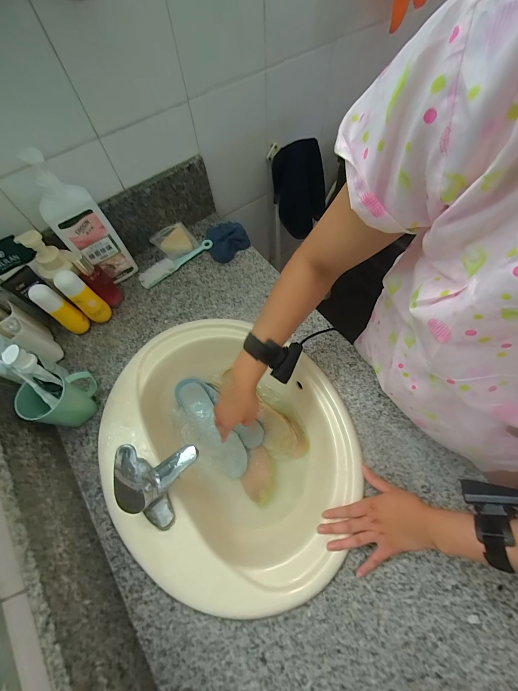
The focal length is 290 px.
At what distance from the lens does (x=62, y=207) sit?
51.1 cm

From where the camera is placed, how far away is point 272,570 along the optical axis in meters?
0.45

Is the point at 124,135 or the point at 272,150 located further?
the point at 272,150

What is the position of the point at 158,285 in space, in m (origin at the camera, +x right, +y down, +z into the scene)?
(-0.246, -0.145, 0.696)

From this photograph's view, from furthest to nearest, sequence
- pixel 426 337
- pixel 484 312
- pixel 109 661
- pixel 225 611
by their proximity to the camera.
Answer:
pixel 225 611 → pixel 109 661 → pixel 426 337 → pixel 484 312

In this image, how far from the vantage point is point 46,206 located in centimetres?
51.5

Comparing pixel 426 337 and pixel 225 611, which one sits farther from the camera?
pixel 225 611

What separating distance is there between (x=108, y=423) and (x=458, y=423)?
0.58 meters

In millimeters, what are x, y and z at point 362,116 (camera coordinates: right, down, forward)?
(85, -190, 237)

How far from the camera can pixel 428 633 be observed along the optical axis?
1.336ft

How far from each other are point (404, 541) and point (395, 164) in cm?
47.4

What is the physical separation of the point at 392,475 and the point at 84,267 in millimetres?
701

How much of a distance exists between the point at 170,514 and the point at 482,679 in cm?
48.7

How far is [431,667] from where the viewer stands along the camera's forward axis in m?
0.39

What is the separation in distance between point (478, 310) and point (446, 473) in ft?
1.34

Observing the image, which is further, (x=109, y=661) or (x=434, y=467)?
(x=434, y=467)

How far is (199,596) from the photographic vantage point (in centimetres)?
43.9

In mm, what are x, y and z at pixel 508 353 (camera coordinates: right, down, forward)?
(209, 7, 239)

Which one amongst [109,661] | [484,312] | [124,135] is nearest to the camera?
[484,312]

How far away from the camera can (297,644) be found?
1.347 feet

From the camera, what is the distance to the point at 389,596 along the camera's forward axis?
1.402 ft

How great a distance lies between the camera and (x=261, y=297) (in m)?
0.67

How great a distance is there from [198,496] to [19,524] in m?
0.25
